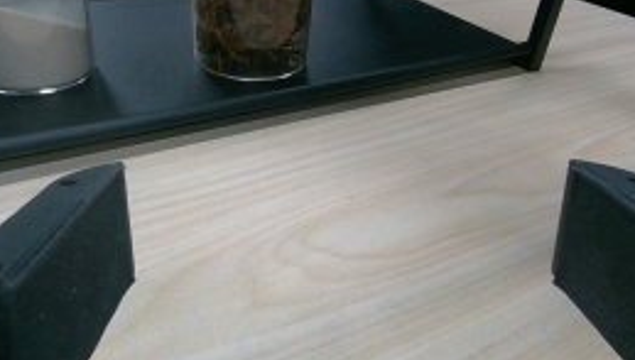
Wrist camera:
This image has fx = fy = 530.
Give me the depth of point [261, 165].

about 0.231 metres

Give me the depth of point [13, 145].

about 0.203 metres

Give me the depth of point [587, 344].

about 0.168 metres

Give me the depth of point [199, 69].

about 0.286 metres

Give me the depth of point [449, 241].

about 0.202 metres

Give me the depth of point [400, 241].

about 0.199 metres

